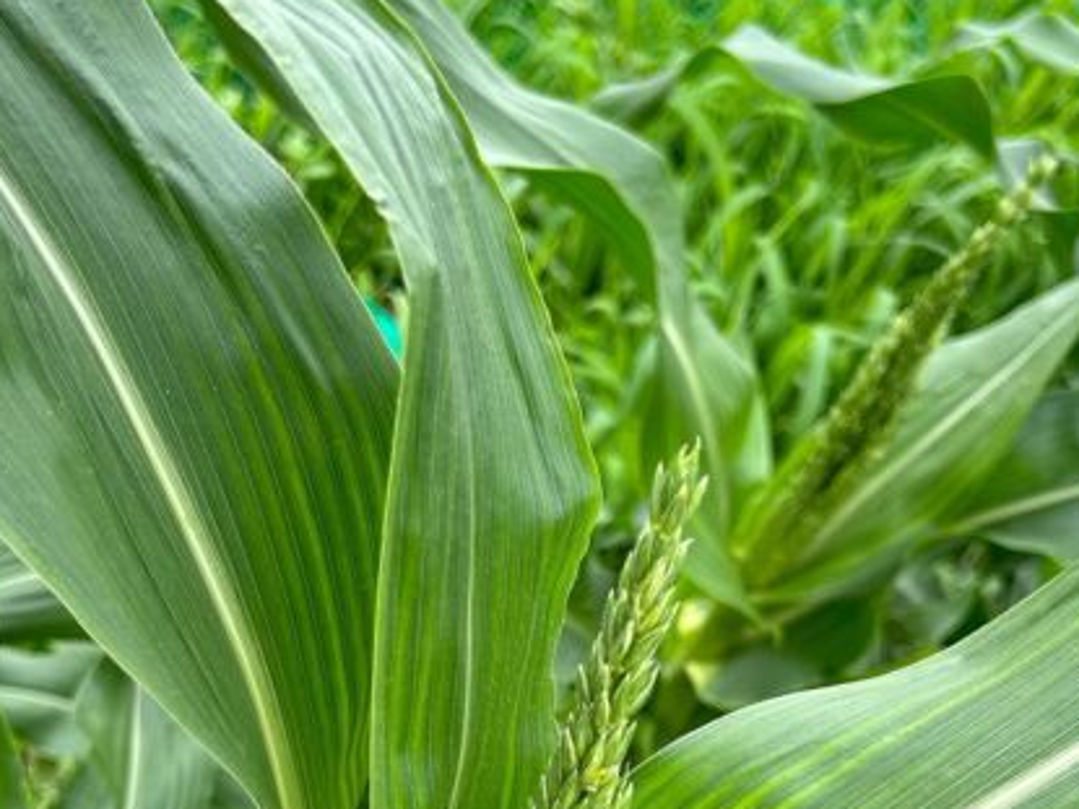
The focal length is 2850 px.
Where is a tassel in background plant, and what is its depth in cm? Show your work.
Location: (867, 401)
Edges: (747, 578), (1049, 157)
Size in pixels = √((1049 - 747)² + (578 - 157)²) = 518 px
Actual size ≈ 20.5 cm
Depth = focal length × actual size / size in pixels = 2850 × 20.5 / 518 = 112.8 cm
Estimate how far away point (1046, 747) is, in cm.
71.4
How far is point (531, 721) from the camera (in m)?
0.731
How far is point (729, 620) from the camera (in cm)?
126.0
